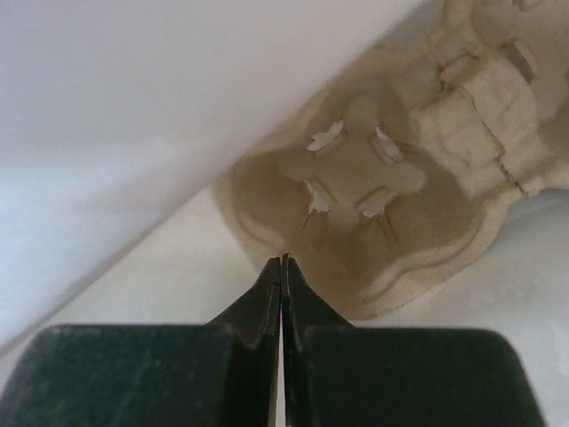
For this image, determine the depth of pixel x=428, y=68. Report lengths in inches. A rough figure will do. Just the number.
6
Compare pixel x=313, y=294 with pixel x=389, y=194: which one is closer to the camera?
pixel x=313, y=294
From the viewpoint of this shot, is pixel x=276, y=264 under 2 in away?
No
How far do you reckon pixel x=313, y=294 is from pixel x=365, y=394, in inches? A rough figure will do. Just the number.
3
what depth is the pulp cup carrier at x=373, y=205 at
Report lengths in inches. A rough figure will do. Just the number.
7
